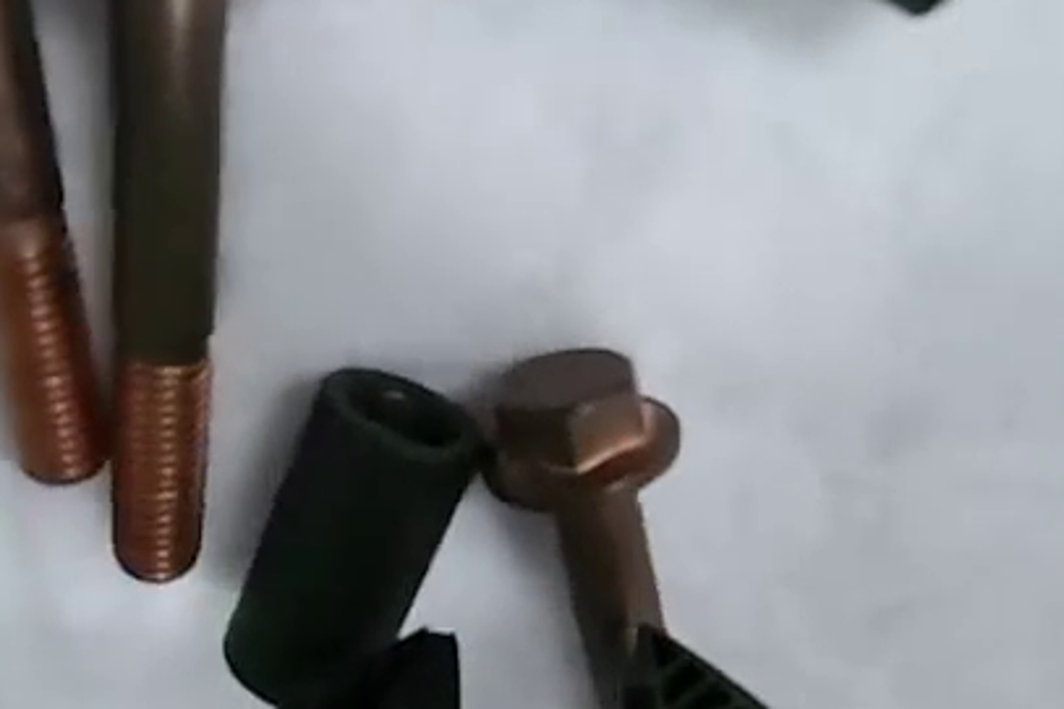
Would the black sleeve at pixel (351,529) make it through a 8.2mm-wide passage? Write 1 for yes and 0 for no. 0
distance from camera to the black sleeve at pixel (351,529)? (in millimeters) It's roughly 125mm from the lens.
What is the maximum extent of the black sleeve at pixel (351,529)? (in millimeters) Roughly 41mm.
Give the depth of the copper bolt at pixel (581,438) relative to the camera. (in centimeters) It's 12.7cm away.
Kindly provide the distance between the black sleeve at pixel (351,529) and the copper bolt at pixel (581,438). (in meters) I get 0.026m.
